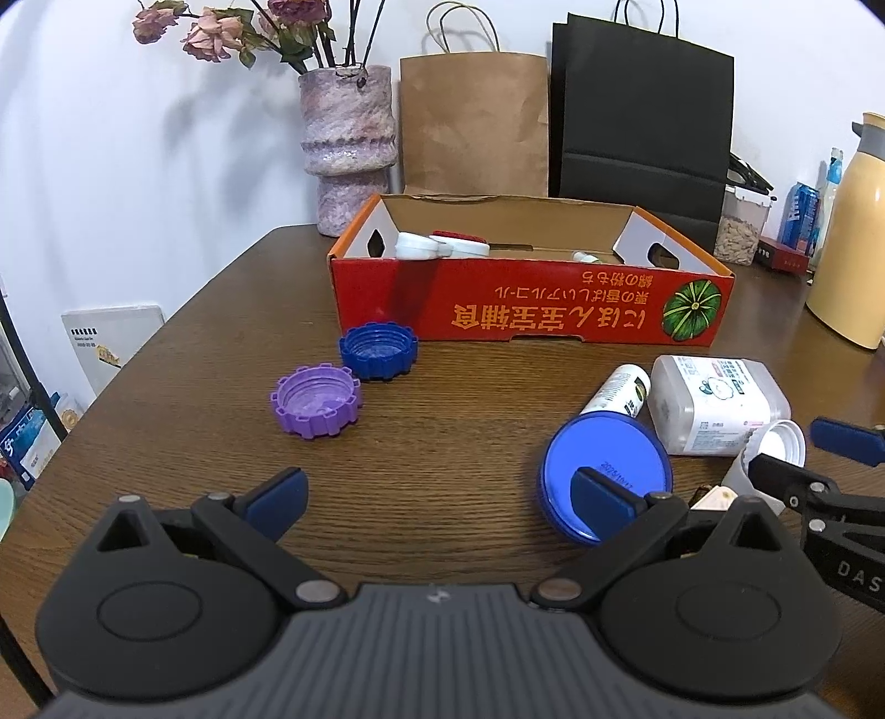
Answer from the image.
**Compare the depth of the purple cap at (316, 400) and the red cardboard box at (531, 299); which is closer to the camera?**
Looks like the purple cap.

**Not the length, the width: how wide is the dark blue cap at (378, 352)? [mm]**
Best guess: 52 mm.

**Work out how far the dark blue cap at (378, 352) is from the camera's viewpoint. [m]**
Looks like 0.281 m.

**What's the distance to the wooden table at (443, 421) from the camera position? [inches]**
It's 9.7 in away.

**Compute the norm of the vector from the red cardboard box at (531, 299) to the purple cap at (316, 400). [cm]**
Close to 16.5 cm.

